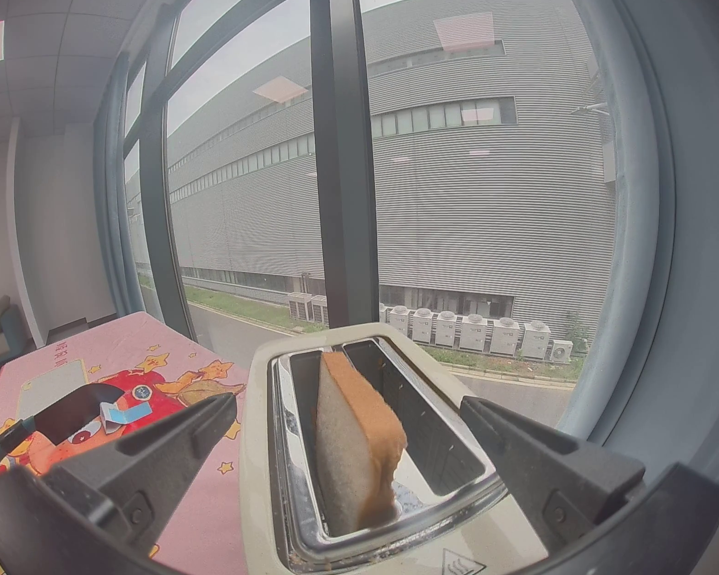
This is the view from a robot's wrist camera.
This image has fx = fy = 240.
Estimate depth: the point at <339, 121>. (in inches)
It's roughly 18.7 inches from the lens.
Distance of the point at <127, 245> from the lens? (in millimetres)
It's roughly 1429 millimetres from the lens.
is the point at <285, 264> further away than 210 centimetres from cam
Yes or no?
no
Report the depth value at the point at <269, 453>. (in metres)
Somewhere near 0.096 metres.
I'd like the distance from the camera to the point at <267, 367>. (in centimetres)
It's roughly 16.7 centimetres from the lens.
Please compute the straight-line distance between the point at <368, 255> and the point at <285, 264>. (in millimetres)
Straight line: 380 millimetres.
